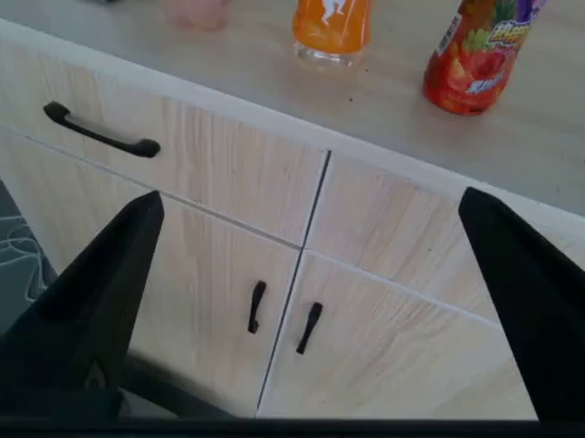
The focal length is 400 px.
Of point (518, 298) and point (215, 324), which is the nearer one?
point (518, 298)

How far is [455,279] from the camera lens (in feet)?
1.28

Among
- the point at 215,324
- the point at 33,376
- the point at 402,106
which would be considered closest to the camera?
the point at 33,376

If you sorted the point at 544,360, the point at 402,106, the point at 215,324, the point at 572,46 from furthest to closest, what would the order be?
1. the point at 215,324
2. the point at 572,46
3. the point at 402,106
4. the point at 544,360

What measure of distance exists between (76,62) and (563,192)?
417mm

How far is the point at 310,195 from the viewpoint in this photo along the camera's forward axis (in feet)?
1.20

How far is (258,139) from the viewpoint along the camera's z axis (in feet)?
1.10

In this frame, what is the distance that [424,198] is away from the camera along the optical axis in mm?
328

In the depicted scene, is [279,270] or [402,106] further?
[279,270]

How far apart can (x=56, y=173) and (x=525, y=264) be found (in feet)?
1.82

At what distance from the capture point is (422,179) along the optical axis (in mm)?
305

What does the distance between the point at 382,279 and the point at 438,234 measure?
96mm

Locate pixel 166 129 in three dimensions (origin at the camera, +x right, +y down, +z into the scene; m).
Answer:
(-0.117, -0.083, 0.367)

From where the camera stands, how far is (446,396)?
1.967 feet

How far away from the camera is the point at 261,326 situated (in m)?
0.62

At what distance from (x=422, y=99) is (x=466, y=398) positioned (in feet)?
1.51

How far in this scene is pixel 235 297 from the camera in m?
0.58

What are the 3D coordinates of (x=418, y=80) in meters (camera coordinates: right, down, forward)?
(0.114, -0.125, 0.361)

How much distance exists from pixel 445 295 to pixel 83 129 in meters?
0.40

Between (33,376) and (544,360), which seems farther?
(544,360)

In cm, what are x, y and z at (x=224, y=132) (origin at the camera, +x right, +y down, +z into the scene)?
(-5.8, -7.5, 34.2)

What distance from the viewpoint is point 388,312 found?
0.47m

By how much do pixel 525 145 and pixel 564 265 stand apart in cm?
28.5
